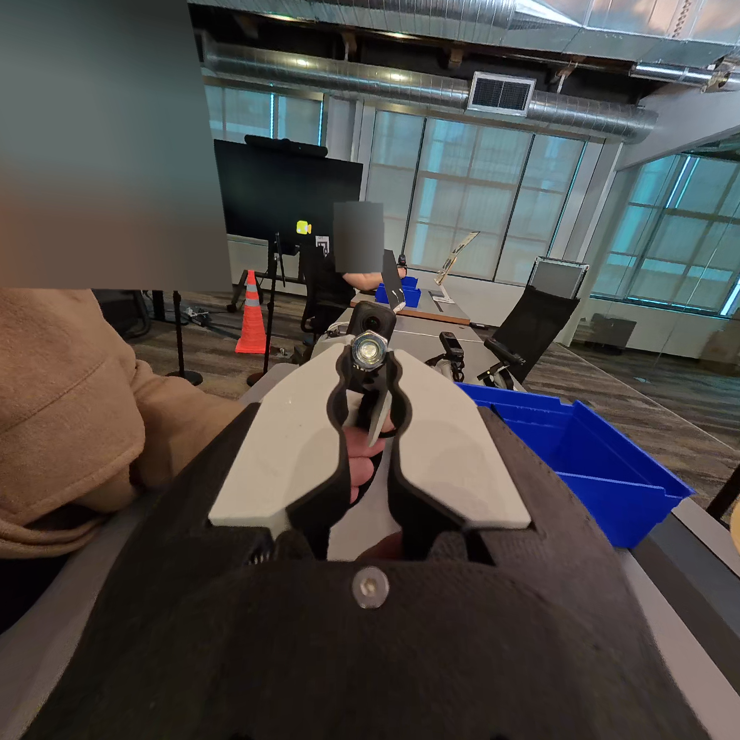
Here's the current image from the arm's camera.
<question>Find the distance between pixel (593, 438) and the camera.
(A) 773 mm
(B) 468 mm</question>
<answer>B</answer>
<question>Can you tell me which is farther away, pixel (569, 305) or pixel (172, 341)?
(A) pixel (172, 341)
(B) pixel (569, 305)</question>
<answer>A</answer>
<question>Let me know the depth of pixel (158, 606).
(A) 17 mm
(B) 29 mm
(C) 89 mm
(D) 51 mm</question>
<answer>D</answer>
<question>What's the distance between pixel (158, 606) and pixel (569, 305)?
(A) 1880 mm
(B) 1310 mm</question>
<answer>B</answer>
<question>Okay, pixel (91, 387) versus pixel (449, 48): which one's closer to the camera?
(A) pixel (449, 48)
(B) pixel (91, 387)</question>
<answer>B</answer>
<question>Distance of pixel (31, 698) from the lens?
(A) 195 mm
(B) 387 mm
(C) 275 mm
(D) 138 mm</question>
<answer>A</answer>
<question>How long would a straight line from pixel (91, 387) to pixel (31, 698) be?
(A) 644 mm
(B) 292 mm
(C) 197 mm
(D) 433 mm</question>
<answer>C</answer>
<question>Pixel (593, 438) to pixel (172, 341), how far?
(A) 3172 mm
(B) 1128 mm
(C) 2248 mm
(D) 1592 mm</question>
<answer>A</answer>
